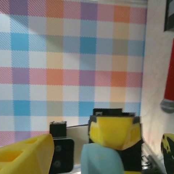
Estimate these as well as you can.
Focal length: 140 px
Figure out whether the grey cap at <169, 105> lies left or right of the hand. right
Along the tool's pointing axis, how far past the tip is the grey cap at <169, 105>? 11.6 inches
